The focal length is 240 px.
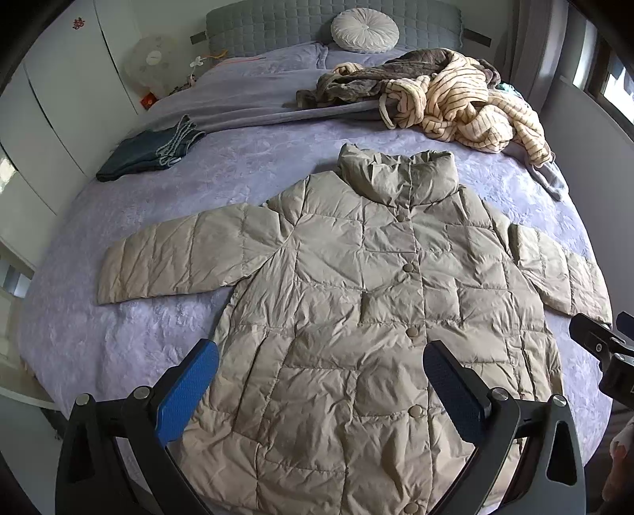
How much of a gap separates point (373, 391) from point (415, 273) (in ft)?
0.534

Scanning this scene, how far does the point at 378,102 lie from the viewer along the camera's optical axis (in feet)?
1.591

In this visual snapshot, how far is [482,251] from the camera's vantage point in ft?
1.032

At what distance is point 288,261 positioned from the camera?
1.137 feet

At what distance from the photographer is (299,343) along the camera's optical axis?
0.291 m

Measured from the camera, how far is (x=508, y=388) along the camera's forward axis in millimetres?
224

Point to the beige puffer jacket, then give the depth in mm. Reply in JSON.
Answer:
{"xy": [356, 317], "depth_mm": 304}

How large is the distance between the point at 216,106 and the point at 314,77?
0.372 m

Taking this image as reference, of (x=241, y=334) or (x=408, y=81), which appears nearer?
(x=241, y=334)

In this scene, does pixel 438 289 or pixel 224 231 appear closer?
pixel 438 289

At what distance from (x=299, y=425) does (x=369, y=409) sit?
79mm

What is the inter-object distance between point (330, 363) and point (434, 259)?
0.197m

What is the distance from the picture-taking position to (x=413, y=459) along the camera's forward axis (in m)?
0.191

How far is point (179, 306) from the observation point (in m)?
0.359

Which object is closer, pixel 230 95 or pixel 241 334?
pixel 241 334

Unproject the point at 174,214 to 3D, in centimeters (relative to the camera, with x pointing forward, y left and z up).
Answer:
(44.8, 30.3, 12.1)

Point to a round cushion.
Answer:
(365,29)

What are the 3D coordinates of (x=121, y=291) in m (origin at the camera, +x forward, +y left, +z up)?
(0.350, 0.365, -0.036)

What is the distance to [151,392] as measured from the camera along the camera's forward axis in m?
0.065
